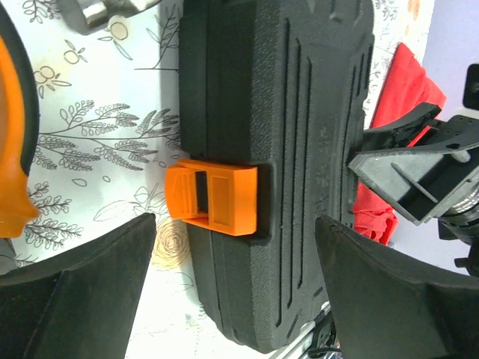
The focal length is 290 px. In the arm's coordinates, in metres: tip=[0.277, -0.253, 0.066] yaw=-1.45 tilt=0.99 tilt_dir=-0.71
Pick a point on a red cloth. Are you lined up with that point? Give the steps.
Red cloth: pixel (408, 87)
Spot straight below the gripper: (228, 217)
Error right in the image ≈ 0.416 m
Error up in the image ≈ 0.081 m
Image right, in the arm's axes = (cos(yaw), sin(yaw)) = (cos(-1.45), sin(-1.45)) = (0.121, -0.993)
Image up, in the arm's axes = (-sin(yaw), cos(yaw)) = (0.993, 0.121)
Move = error right × image right + error up × image up = 0.416 × (0.121, -0.993) + 0.081 × (0.993, 0.121) = (0.131, -0.403) m
Goal = tip + move = (0.277, -0.253) + (0.131, -0.403) = (0.408, -0.656) m
Length of the move = √(0.131² + (-0.403)²) = 0.424 m
Lined up (within 0.02 m)? 0.424 ≥ 0.02, so no
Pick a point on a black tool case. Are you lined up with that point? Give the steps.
Black tool case: pixel (275, 70)
Spot straight below the gripper: (228, 217)
Error right in the image ≈ 0.017 m
Error up in the image ≈ 0.072 m
Image right, in the arm's axes = (cos(yaw), sin(yaw)) = (cos(-1.45), sin(-1.45)) = (0.121, -0.993)
Image up, in the arm's axes = (-sin(yaw), cos(yaw)) = (0.993, 0.121)
Move = error right × image right + error up × image up = 0.017 × (0.121, -0.993) + 0.072 × (0.993, 0.121) = (0.074, -0.008) m
Goal = tip + move = (0.277, -0.253) + (0.074, -0.008) = (0.351, -0.261) m
Length of the move = √(0.074² + (-0.008)²) = 0.074 m
Lined up (within 0.02 m)? 0.074 ≥ 0.02, so no
